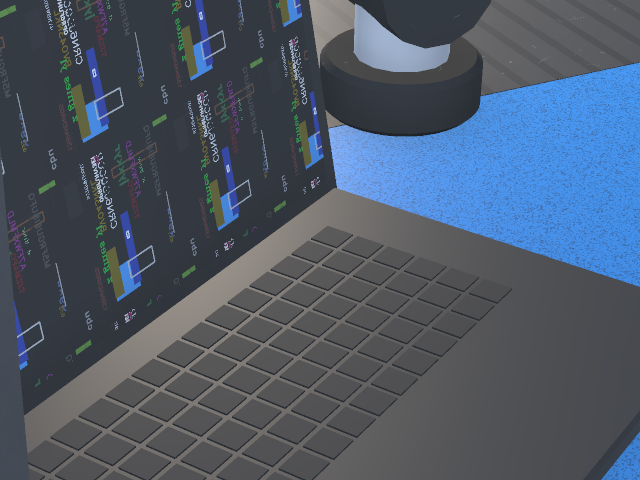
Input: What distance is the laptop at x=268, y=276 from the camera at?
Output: 84.5 cm.
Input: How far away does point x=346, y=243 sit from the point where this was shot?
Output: 87.7 cm.
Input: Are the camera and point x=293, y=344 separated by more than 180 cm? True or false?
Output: False.
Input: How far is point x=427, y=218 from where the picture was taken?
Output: 90.2 cm.
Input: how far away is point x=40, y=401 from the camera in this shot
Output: 74.9 cm.
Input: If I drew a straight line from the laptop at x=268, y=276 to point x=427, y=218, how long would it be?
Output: 10.6 cm.
